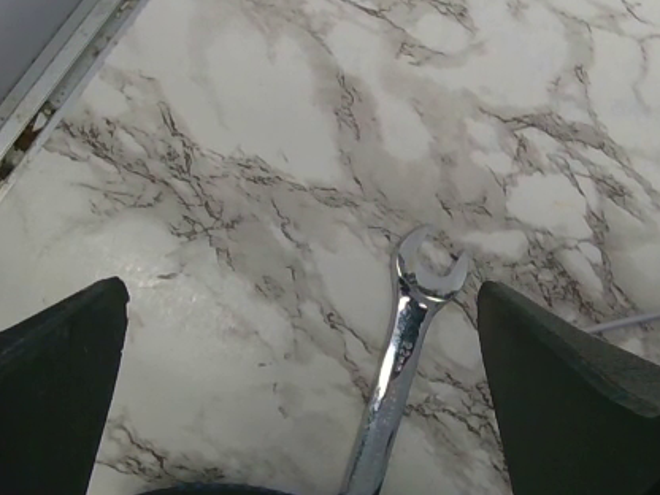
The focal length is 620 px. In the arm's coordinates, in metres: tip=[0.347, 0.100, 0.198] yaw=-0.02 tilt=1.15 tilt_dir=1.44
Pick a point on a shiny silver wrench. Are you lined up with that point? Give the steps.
Shiny silver wrench: at (424, 292)
Going straight down, the gripper lands at: (230, 344)
Error right in the picture: about 0.105 m
Error up in the picture: about 0.029 m
Picture right, in the arm's axes = (cos(yaw), sin(yaw)) = (cos(-0.02), sin(-0.02)) = (1.000, -0.020)
Picture up, in the arm's axes = (-sin(yaw), cos(yaw)) = (0.020, 1.000)
Move = error right * picture right + error up * picture up = 0.105 * (1.000, -0.020) + 0.029 * (0.020, 1.000) = (0.106, 0.027) m
Target = tip + move = (0.347, 0.100) + (0.106, 0.027) = (0.453, 0.127) m
Length of the move = sqrt(0.106^2 + 0.027^2) = 0.109 m
Lined up (within 0.02 m)? 0.109 >= 0.02, so no
